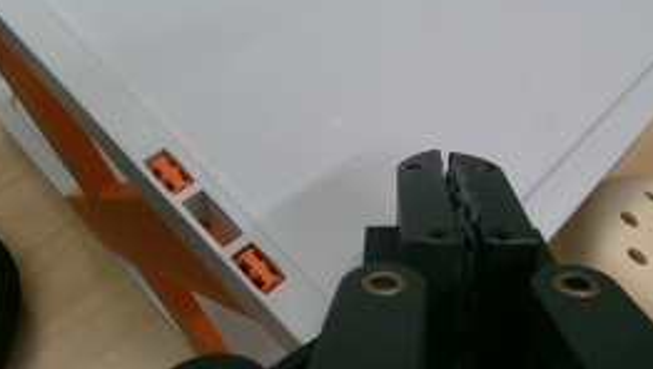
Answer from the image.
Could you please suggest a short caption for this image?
Black gripper over a grey and orange object
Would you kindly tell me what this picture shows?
It shows a black gripper above a light grey panel with orange parts, set on a light wood surface.
Checking: how far is the surface at 260,347 from my camera right now in centimeters? Roughly is fine.
Approximately 26 centimetres.
Which has the lower depth value, the surface at 23,33 or the surface at 93,258?
Looks like the surface at 23,33.
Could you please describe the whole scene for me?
A black robotic gripper with its jaws close together reaches over a light grey, flat-topped object with an orange structure along its side. The object has small slots near its edge, some with orange pieces in them, and it rests on a pale wooden surface. At the right edge, part of a rounded cream item with holes is visible.
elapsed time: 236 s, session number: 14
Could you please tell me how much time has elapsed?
The elapsed time is 236 seconds.
